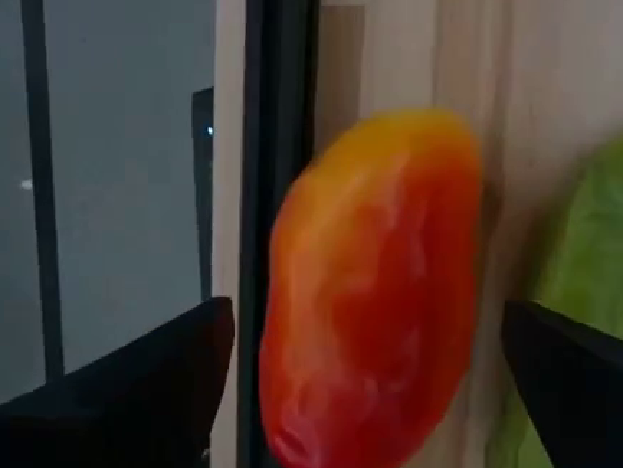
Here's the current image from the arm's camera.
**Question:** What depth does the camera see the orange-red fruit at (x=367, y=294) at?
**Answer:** approx. 9.0cm

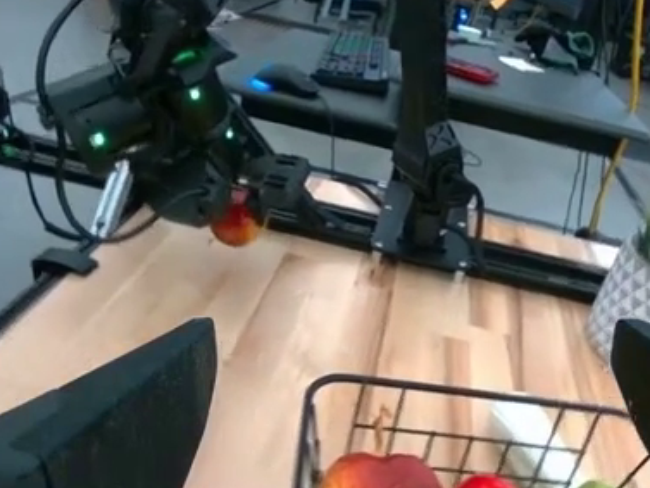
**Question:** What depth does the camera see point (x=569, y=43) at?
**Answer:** approx. 131.9cm

